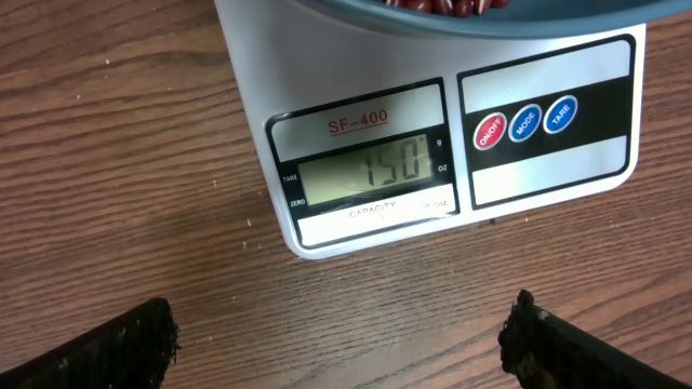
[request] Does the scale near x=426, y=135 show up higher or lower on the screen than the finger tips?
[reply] higher
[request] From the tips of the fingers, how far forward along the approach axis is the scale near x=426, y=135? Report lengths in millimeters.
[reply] 63
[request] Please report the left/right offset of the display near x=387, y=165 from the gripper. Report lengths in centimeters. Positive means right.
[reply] +1.7
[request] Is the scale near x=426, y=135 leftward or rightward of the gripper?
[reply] right
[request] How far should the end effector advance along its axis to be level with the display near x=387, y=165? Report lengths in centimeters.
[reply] 6.0
